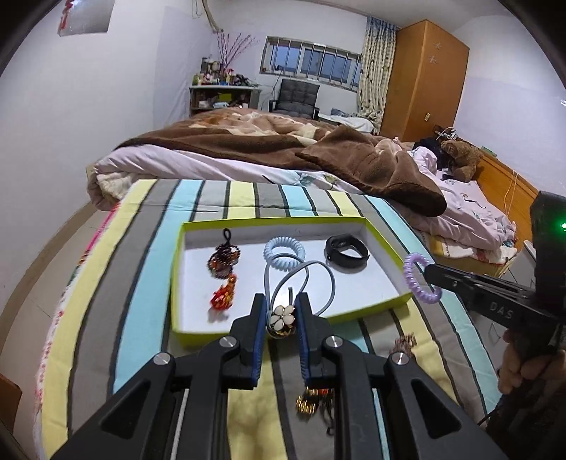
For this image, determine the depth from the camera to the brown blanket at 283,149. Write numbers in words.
seventy-five centimetres

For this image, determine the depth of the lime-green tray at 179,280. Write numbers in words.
twenty-one centimetres

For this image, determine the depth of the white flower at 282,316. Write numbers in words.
eleven centimetres

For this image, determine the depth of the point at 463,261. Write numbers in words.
sixty-two centimetres

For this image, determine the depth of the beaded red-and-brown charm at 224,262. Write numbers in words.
twenty-four centimetres

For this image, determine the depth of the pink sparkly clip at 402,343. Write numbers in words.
twenty centimetres

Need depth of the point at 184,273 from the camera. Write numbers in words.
twenty-three centimetres

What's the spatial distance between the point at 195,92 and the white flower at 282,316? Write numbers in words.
two hundred sixty-four centimetres

